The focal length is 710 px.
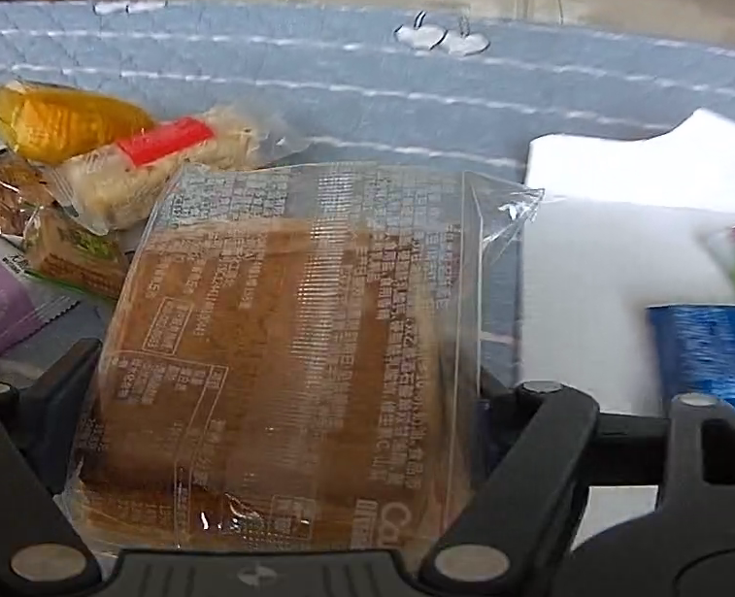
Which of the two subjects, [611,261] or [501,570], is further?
[611,261]

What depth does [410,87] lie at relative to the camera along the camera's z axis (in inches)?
15.77

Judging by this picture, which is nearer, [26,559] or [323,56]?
[26,559]

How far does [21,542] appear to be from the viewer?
61mm

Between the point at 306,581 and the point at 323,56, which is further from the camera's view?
the point at 323,56

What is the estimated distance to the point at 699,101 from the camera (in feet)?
1.292

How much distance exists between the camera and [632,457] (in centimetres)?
9.2

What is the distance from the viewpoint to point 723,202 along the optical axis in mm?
309

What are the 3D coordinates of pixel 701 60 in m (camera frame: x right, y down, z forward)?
(0.229, -0.148, 0.432)

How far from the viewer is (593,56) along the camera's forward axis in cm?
43.5

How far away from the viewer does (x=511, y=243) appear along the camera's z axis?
289 mm

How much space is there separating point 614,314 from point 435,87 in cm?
19.7

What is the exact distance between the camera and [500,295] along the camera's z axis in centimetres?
26.7

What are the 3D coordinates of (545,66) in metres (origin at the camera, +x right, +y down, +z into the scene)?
(0.112, -0.138, 0.422)

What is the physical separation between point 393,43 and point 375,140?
0.124 meters

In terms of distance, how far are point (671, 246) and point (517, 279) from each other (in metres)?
0.074

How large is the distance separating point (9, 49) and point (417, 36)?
294 mm

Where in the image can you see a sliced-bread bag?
(294,341)
